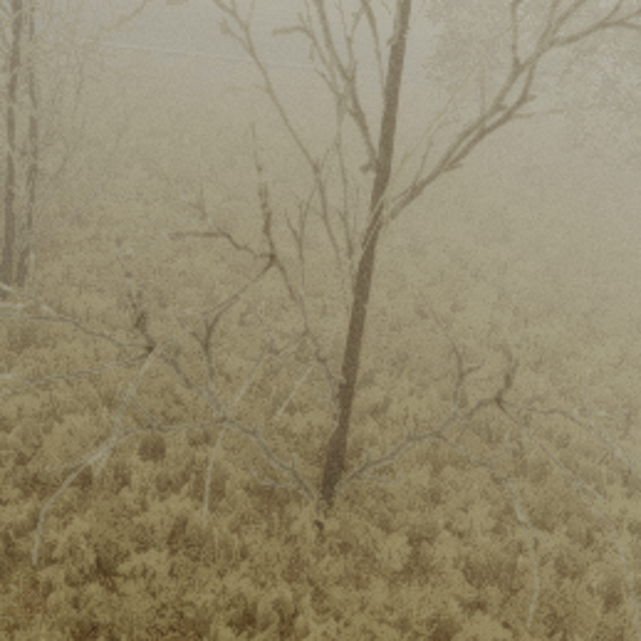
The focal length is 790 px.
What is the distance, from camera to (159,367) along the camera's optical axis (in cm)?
1119

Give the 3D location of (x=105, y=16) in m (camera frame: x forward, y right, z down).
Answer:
(25.55, -6.52, -9.61)

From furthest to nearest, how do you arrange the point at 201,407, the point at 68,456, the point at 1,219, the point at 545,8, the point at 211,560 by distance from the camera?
the point at 545,8, the point at 1,219, the point at 201,407, the point at 68,456, the point at 211,560

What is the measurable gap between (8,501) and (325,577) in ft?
11.2

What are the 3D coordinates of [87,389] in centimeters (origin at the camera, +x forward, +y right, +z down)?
(1077, -266, 72)

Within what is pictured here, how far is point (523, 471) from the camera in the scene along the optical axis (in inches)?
422

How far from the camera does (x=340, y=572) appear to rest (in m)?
9.02

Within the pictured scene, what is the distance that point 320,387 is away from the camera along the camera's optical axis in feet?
35.3

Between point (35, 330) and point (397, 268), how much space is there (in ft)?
18.8

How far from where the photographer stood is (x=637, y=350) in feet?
41.9

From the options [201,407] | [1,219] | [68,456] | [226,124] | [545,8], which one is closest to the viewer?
[68,456]

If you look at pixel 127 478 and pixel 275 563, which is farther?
pixel 127 478

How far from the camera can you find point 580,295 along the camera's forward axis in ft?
45.6

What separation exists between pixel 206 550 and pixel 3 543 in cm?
188

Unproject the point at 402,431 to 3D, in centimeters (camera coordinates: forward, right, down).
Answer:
(1055, 113, 137)

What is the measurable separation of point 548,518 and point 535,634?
1.81 m

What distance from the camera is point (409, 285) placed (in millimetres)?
13883

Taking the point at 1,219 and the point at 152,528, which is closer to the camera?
the point at 152,528

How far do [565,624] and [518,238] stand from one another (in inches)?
361

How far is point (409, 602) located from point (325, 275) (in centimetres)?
686

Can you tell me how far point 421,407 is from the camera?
36.6 feet

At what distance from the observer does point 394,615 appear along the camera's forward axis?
8273mm

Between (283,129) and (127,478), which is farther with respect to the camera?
(283,129)
